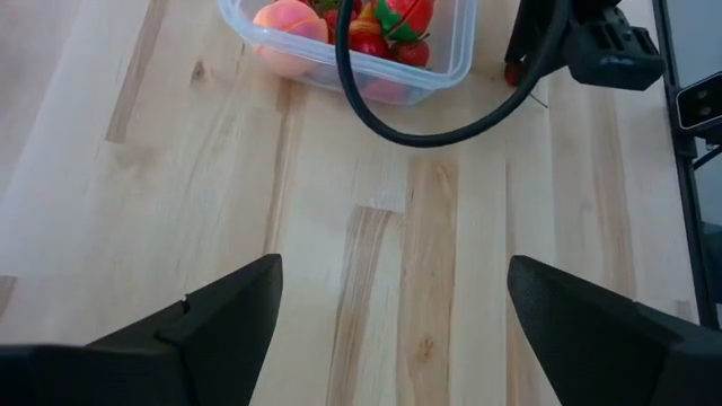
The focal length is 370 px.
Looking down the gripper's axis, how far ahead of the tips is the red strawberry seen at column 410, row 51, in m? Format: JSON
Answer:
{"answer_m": 0.216}
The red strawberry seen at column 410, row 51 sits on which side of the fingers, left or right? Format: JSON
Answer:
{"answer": "right"}
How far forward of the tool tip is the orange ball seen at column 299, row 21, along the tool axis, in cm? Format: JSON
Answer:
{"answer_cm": 18.0}
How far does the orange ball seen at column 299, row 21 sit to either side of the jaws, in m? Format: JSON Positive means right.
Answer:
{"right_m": -0.055}
